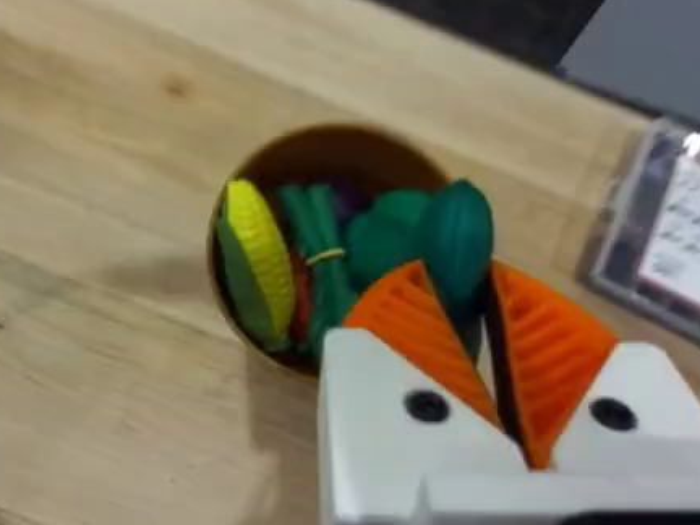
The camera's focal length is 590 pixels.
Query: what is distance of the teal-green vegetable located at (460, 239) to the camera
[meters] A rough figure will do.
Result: About 0.17m.
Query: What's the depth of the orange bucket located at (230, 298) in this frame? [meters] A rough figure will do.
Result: About 0.30m from the camera.
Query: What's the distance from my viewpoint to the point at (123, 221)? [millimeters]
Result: Close to 373mm.
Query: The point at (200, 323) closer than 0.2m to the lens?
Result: no
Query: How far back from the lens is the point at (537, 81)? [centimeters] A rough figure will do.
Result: I'd say 45cm.
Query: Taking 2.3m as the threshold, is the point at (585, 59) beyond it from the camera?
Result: no
